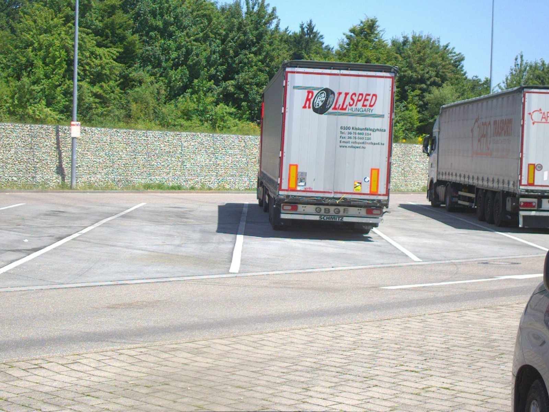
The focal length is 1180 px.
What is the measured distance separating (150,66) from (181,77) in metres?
1.59

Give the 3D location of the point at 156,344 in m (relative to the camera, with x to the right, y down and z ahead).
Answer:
(-1.05, 1.23, 10.51)

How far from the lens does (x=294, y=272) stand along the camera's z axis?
19375mm

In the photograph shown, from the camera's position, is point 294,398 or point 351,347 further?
point 351,347

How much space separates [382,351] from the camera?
31.7ft

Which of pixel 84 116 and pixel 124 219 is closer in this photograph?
pixel 124 219

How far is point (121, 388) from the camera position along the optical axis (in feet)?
24.9

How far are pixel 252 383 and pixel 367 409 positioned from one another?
1.06 m

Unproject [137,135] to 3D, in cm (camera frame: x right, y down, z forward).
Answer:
(-595, -302, 5097)

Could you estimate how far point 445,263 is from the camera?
22.4 meters

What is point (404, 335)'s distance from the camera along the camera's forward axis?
10.4 meters

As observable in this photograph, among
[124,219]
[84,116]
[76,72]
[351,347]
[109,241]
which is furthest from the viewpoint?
[76,72]

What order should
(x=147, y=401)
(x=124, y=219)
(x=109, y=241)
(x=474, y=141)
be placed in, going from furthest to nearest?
(x=474, y=141) > (x=124, y=219) > (x=109, y=241) > (x=147, y=401)

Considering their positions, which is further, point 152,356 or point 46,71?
point 46,71

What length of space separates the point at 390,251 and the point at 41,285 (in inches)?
384

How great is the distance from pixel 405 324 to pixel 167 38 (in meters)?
47.0

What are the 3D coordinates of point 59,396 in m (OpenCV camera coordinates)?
(-1.34, 1.18, 7.34)

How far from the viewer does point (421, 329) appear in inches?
431

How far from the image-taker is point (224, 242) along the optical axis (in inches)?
977

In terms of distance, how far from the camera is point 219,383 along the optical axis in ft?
26.3

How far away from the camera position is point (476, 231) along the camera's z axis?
31958 mm

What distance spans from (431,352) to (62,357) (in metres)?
3.01

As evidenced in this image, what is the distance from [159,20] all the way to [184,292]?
42266 millimetres
